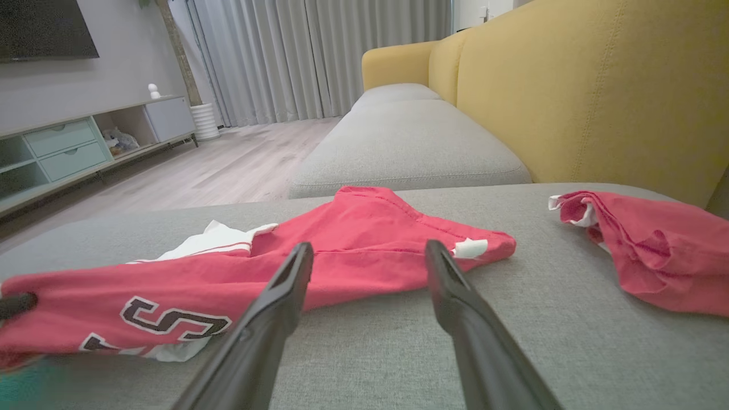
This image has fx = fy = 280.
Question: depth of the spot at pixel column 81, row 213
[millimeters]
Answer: 1556 mm.

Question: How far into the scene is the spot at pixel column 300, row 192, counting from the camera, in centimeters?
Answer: 62.0 cm.

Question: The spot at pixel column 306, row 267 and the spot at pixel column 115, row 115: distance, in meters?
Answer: 3.076 m.

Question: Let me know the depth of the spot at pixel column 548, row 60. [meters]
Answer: 0.548 m.

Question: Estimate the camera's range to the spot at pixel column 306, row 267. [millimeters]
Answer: 98 mm.

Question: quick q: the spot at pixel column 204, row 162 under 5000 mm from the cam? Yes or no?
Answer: Yes.

